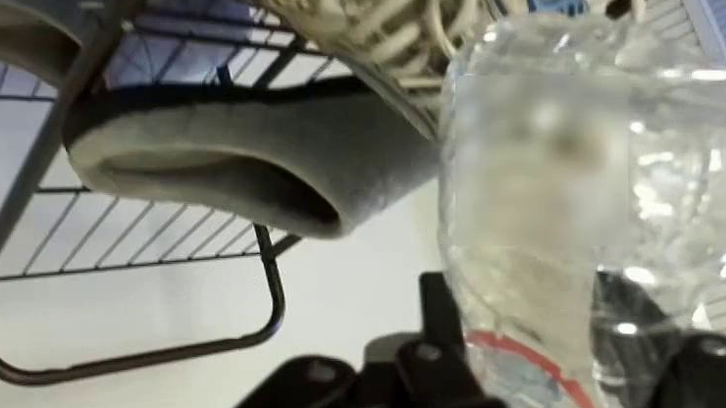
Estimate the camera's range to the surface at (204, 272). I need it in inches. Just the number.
43.4
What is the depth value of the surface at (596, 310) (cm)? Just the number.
14.0
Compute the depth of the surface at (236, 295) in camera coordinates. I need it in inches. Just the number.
44.1
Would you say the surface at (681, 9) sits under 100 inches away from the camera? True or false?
True.
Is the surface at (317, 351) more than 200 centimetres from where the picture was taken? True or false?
False.
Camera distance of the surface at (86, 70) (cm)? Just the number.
37.3
